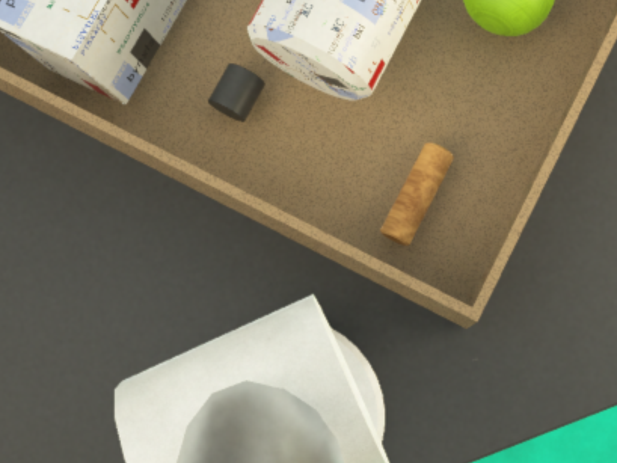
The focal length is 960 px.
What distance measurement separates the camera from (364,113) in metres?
0.658

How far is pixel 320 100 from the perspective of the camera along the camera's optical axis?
2.171 feet

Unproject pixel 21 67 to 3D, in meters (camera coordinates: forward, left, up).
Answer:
(0.682, 0.200, 0.116)

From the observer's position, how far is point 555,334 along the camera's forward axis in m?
0.628

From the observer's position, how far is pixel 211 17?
2.222ft

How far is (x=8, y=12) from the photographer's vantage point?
0.608 meters

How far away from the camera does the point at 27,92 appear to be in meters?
0.605

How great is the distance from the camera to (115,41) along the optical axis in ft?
2.023

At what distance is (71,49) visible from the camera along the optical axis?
589mm

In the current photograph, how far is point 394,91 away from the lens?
659 mm

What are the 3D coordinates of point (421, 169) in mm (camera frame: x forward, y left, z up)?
(627, -74, 41)
